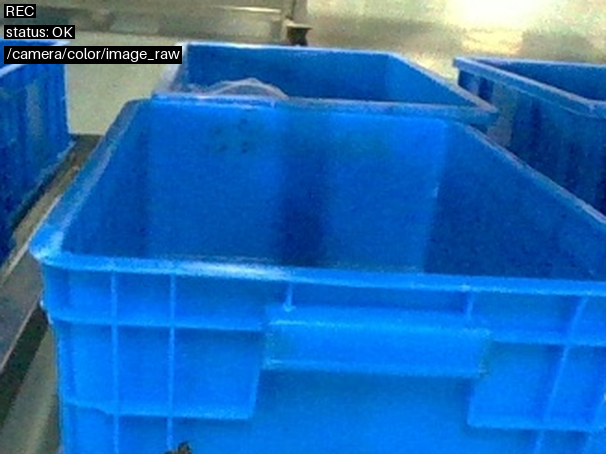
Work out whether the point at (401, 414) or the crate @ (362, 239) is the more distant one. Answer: The crate @ (362, 239).
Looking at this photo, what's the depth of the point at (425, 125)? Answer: About 74.4 cm.
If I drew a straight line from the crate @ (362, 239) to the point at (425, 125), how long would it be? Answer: About 12.9 cm.
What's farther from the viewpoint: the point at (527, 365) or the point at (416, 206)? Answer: The point at (416, 206).
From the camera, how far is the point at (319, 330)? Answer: About 34.0 cm.
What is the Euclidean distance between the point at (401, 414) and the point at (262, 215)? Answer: About 40.3 cm.
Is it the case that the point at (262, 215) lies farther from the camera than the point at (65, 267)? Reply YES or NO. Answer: YES.
